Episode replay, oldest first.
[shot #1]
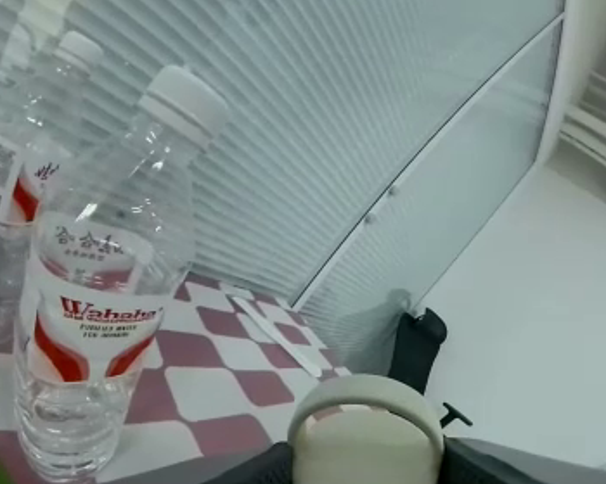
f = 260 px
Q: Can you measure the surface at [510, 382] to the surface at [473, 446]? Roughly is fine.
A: 1850 millimeters
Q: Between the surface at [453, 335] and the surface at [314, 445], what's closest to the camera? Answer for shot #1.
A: the surface at [314, 445]
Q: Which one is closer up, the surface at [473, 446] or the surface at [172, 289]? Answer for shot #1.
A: the surface at [473, 446]
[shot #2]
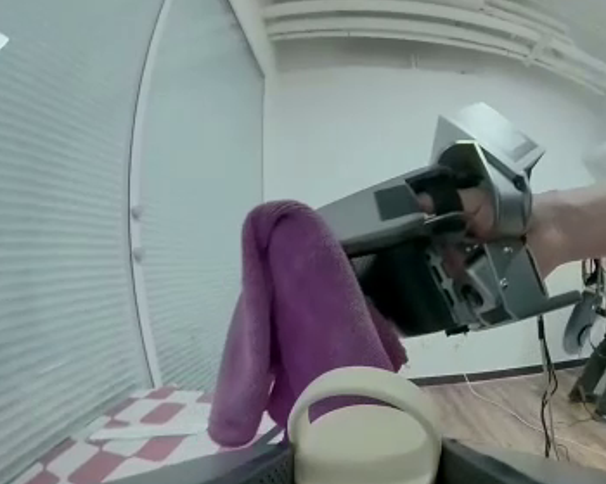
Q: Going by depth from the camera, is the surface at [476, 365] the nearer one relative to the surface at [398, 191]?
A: no
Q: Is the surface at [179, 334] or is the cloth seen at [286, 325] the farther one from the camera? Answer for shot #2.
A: the surface at [179, 334]
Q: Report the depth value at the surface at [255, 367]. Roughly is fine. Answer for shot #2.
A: 123 millimeters
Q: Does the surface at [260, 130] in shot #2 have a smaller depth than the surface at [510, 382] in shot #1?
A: no
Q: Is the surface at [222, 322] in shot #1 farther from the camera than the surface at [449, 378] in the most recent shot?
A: no
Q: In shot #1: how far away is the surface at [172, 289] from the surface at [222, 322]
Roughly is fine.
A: 335 millimeters
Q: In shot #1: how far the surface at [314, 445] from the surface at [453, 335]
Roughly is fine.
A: 1775 millimeters
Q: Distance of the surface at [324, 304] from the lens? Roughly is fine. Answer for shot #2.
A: 121 millimeters
